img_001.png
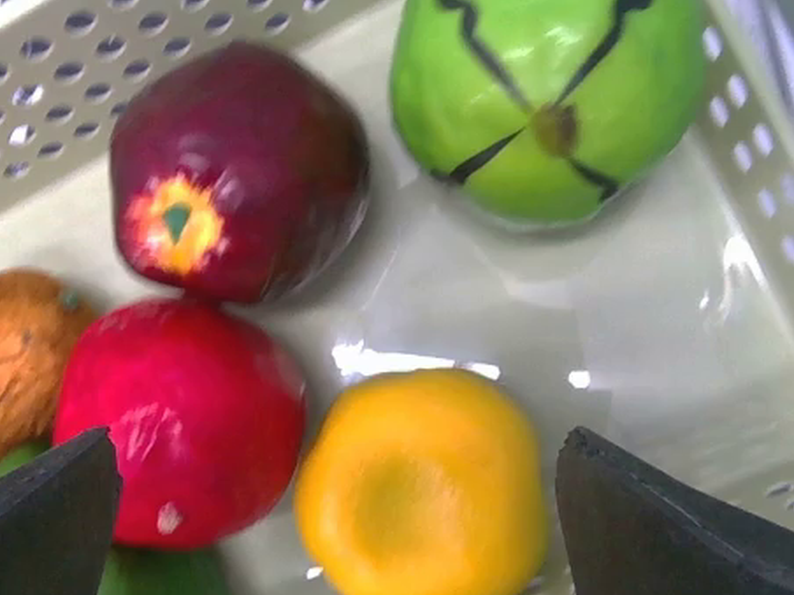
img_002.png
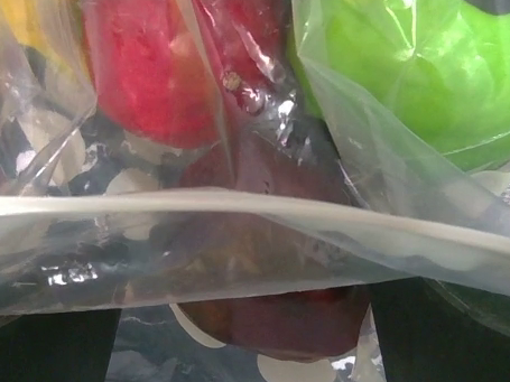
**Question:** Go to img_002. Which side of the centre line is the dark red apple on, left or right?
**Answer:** left

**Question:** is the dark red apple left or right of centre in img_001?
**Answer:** left

